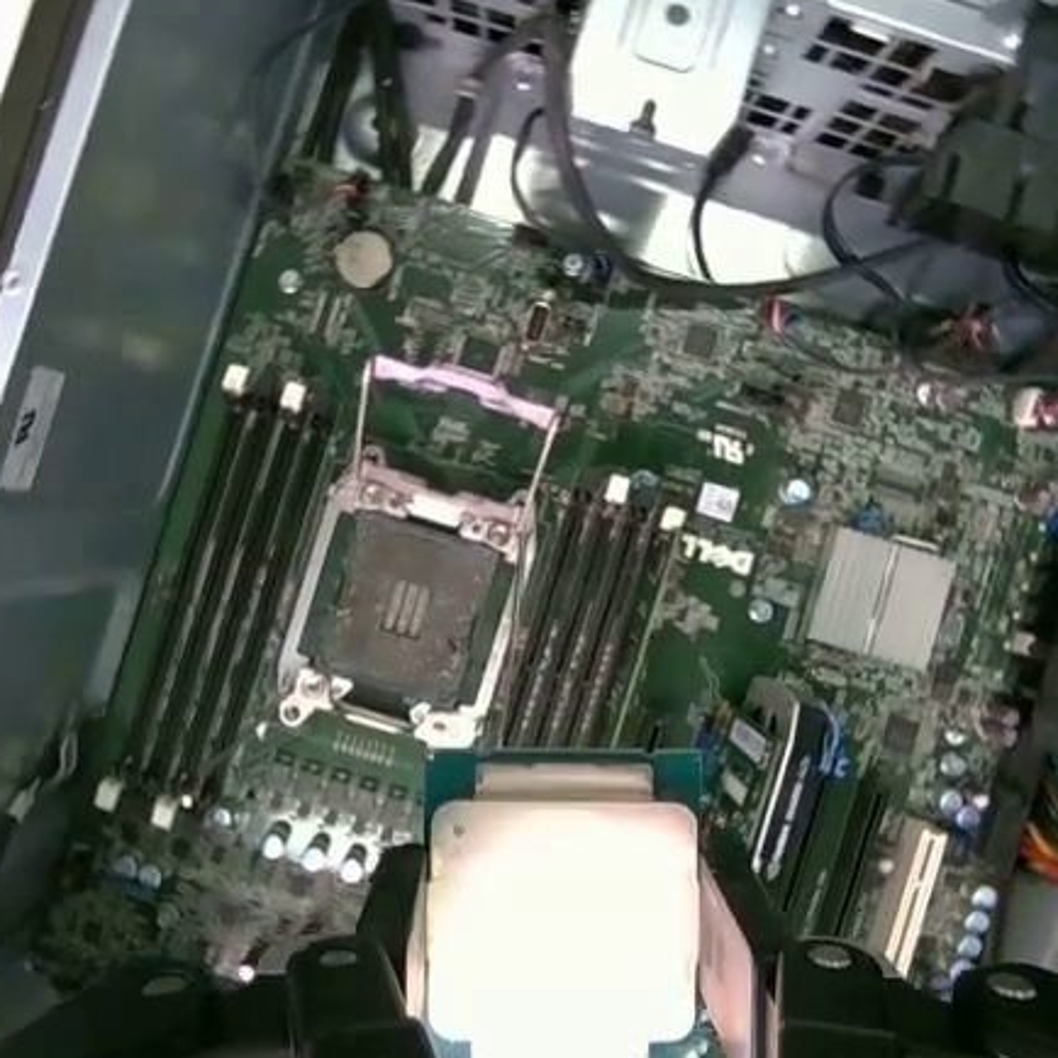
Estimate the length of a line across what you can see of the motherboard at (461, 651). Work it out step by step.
Actual size ≈ 30.8 cm
Opposite edges: (156, 562), (991, 808)
Apparent size = √((991 − 156)² + (808 − 562)²) = 870 px
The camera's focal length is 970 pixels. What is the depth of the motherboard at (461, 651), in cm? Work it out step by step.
Distance from the camera = focal length × actual size ÷ apparent size = 970 × 30.8 ÷ 870 = 34.3 cm
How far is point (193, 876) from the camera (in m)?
0.343
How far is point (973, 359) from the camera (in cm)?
34.6
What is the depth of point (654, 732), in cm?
34.5
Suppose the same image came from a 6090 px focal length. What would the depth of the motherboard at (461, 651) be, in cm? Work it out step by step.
Distance from the camera = focal length × actual size ÷ apparent size = 6090 × 30.8 ÷ 870 = 215.6 cm
